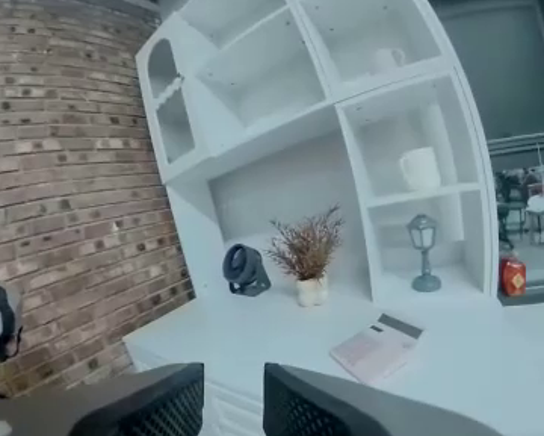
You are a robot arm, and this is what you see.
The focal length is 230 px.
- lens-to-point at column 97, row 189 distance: 29.8 inches
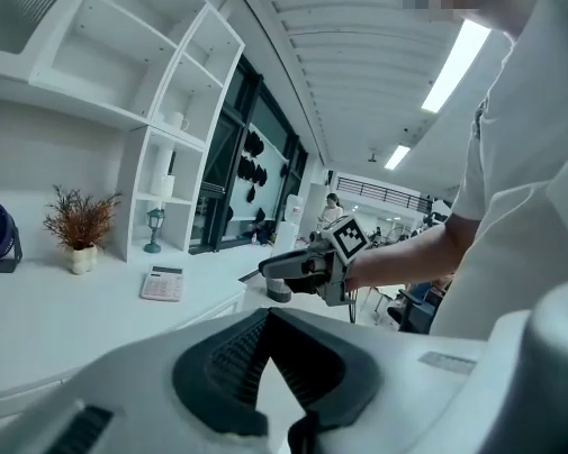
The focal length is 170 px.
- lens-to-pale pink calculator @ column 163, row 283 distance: 16.9 inches
